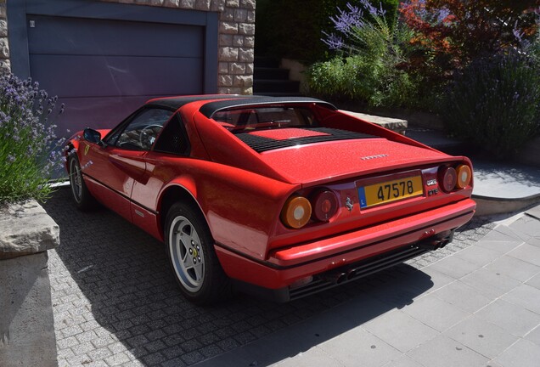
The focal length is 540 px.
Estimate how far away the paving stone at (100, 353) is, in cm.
321.9
